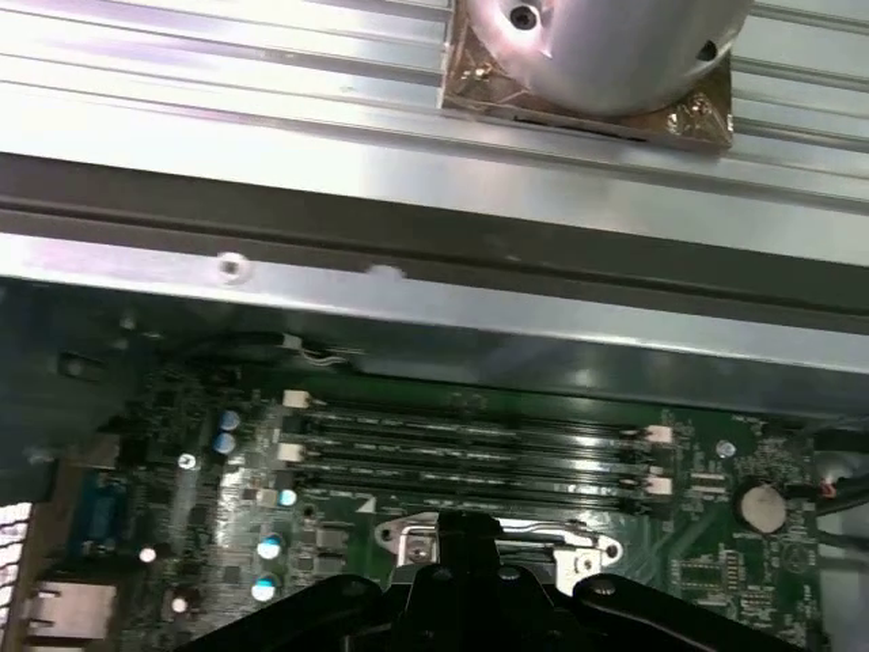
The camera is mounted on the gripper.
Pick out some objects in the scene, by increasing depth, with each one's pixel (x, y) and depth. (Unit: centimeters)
- black cable: [228, 340], 17.6 cm
- blue capacitor: [264, 588], 20.1 cm
- blue capacitor: [269, 548], 20.4 cm
- blue capacitor: [287, 497], 20.8 cm
- blue capacitor: [223, 443], 20.9 cm
- blue capacitor: [230, 420], 21.2 cm
- green computer motherboard: [242, 491], 21.5 cm
- black memory slot: [368, 454], 22.1 cm
- black memory slot: [452, 482], 22.3 cm
- black memory slot: [504, 500], 22.4 cm
- black memory slot: [535, 432], 23.0 cm
- black cable: [847, 501], 24.9 cm
- silver cylindrical metal base: [595, 57], 24.9 cm
- black cable: [860, 484], 25.0 cm
- black cable: [845, 542], 25.3 cm
- brown square mounting plate: [475, 86], 28.0 cm

